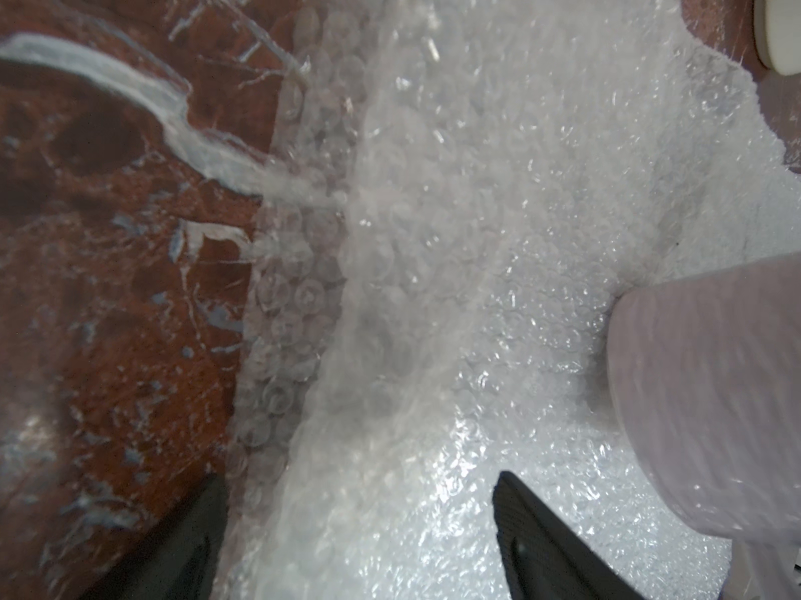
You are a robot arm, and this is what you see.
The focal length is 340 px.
Which way to the bubble wrap at 558,165 from the tool tip, left or right? Answer: right
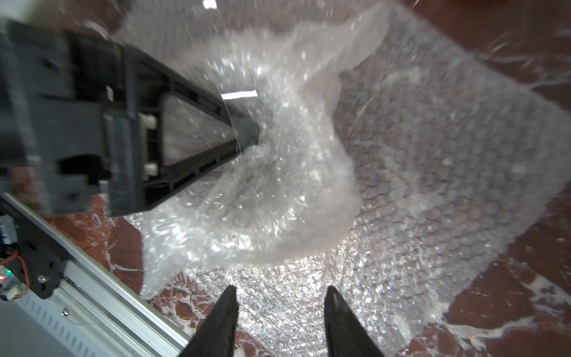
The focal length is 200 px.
Which way to the bubble wrap at 456,144 from the tool tip, left or right? Answer: right
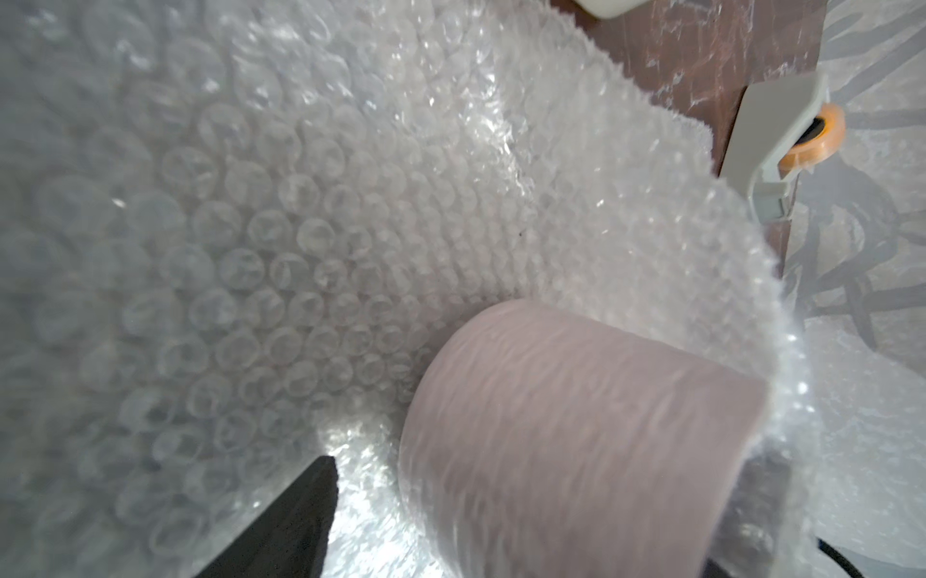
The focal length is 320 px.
Which way to the bubble wrap at 291,179 from the tool tip, left or right? Answer: left
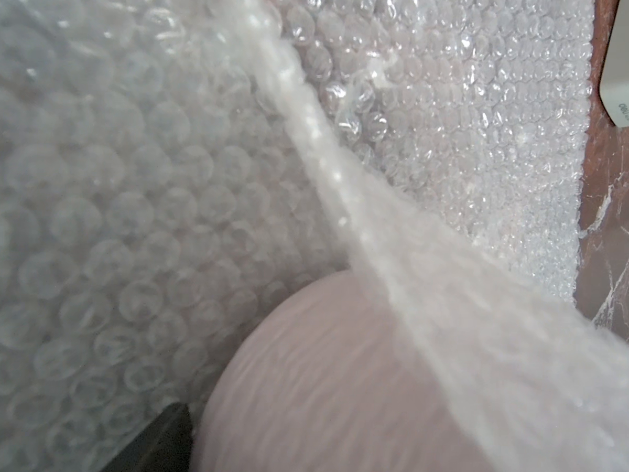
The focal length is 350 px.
Which way to the bubble wrap at 83,218 from the tool tip, left or right? Answer: left
